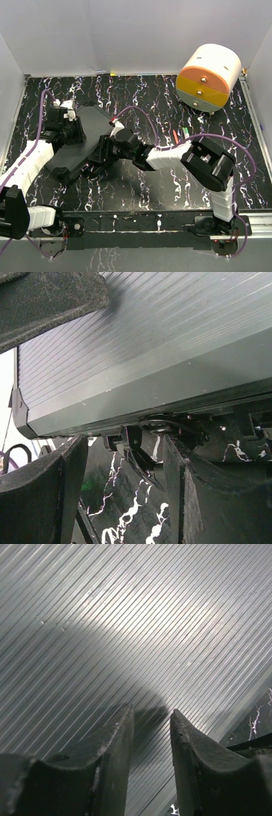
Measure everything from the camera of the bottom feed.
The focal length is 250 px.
From the lens, the lid at (88,617) is about 14 cm away.
The off-center distance of the lid at (88,617) from the gripper centerline is 3 cm left.
